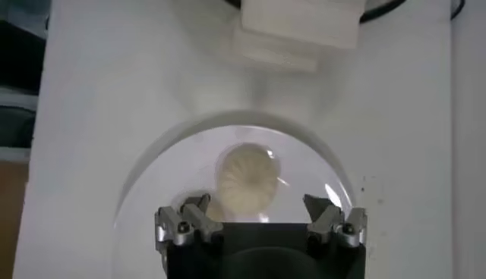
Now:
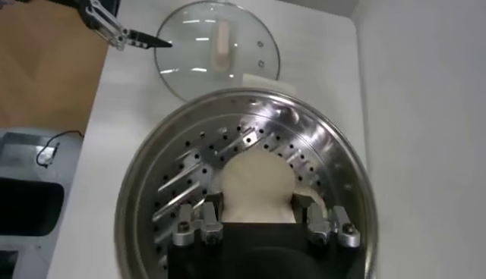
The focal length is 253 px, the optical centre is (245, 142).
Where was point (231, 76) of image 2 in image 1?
out of view
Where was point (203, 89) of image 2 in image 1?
out of view
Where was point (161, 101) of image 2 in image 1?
out of view
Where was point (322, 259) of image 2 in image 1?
on the gripper
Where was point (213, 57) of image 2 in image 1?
out of view
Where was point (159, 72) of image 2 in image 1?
out of view
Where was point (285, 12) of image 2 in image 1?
out of view
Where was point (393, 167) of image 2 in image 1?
out of view
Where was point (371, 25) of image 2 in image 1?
out of view
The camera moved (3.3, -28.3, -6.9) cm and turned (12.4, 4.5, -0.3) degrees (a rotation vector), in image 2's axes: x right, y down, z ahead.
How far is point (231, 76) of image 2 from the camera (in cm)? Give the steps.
In image 1: out of view, so can't triangulate
Depth by eye ≈ 55.7 cm
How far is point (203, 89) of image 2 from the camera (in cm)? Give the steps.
In image 1: out of view, so can't triangulate
Depth by eye ≈ 53.6 cm
